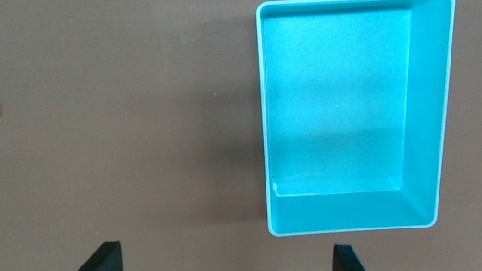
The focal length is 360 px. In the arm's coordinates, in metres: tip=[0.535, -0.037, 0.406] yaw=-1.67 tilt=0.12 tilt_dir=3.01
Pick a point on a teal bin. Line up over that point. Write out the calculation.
Teal bin: pixel (354, 113)
Going straight down, the gripper lands at: (246, 101)
Gap right in the image ≈ 0.171 m
Gap up in the image ≈ -0.021 m
Image right, in the arm's axes = (cos(yaw), sin(yaw)) = (cos(-1.67), sin(-1.67)) = (-0.099, -0.995)
Image up, in the arm's axes = (-sin(yaw), cos(yaw)) = (0.995, -0.099)
Move = gap right × image right + gap up × image up = 0.171 × (-0.099, -0.995) + (-0.021) × (0.995, -0.099) = (-0.038, -0.168) m
New position = tip + move = (0.535, -0.037) + (-0.038, -0.168) = (0.497, -0.205) m
Distance to move = √((-0.038)² + (-0.168)²) = 0.172 m
Lined up before the move (within 0.02 m)? 0.172 ≥ 0.02, so no
